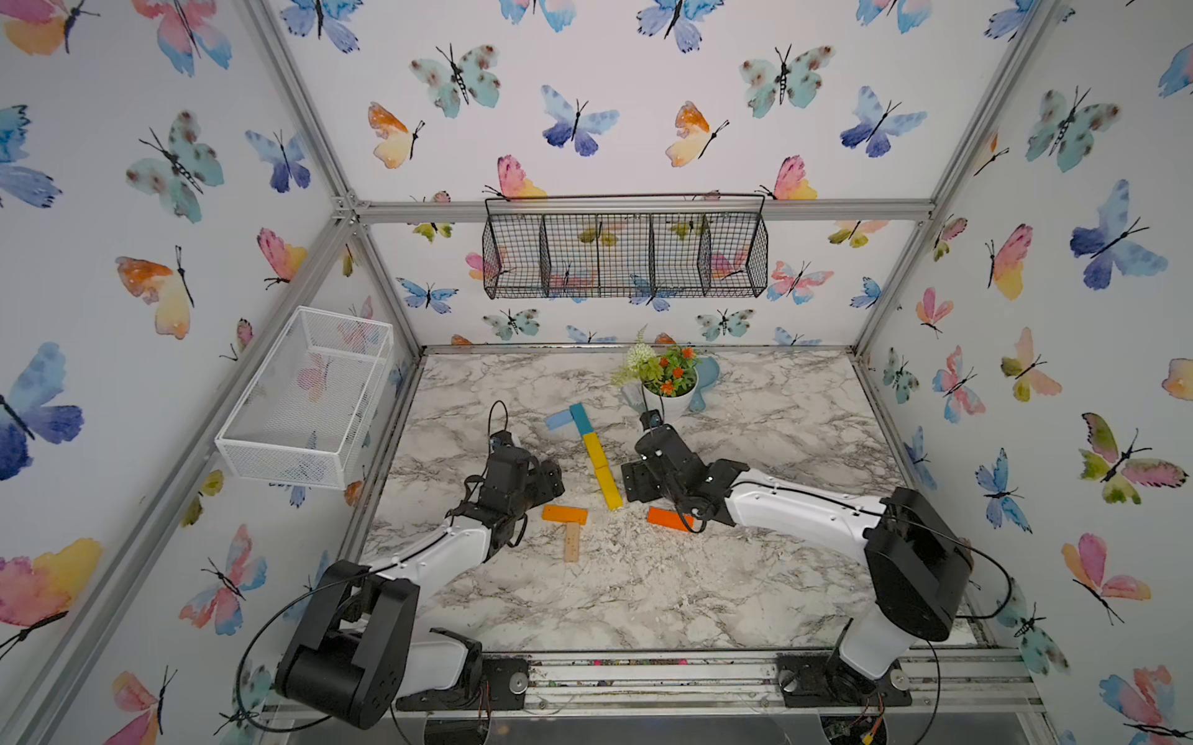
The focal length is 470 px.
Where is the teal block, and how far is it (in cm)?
(578, 410), 111.1 cm
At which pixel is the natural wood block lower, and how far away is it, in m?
(571, 528), 0.916 m
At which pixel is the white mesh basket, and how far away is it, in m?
(317, 387), 0.893 m
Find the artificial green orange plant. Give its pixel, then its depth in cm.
(669, 372), 98.3 cm
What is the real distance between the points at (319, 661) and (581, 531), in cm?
53.4
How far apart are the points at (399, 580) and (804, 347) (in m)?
1.132
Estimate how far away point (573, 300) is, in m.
1.169
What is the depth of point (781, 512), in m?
0.549
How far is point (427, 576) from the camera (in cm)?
49.9
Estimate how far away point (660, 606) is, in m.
0.837
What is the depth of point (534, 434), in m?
1.071
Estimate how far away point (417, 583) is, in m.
0.476
